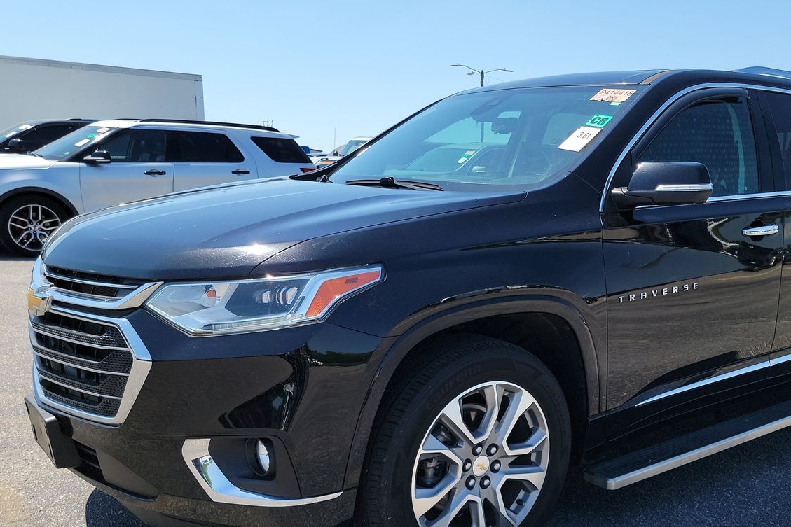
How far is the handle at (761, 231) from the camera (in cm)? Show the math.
Endpoints: (742, 233), (779, 228)
True size ≈ 15.3 cm
Size in the image = √((779 - 742)² + (233 - 228)²) = 37 px
Focal length ≈ 780 px
Depth = focal length × true size / size in the image = 780 × 15.3 / 37 = 322.5 cm
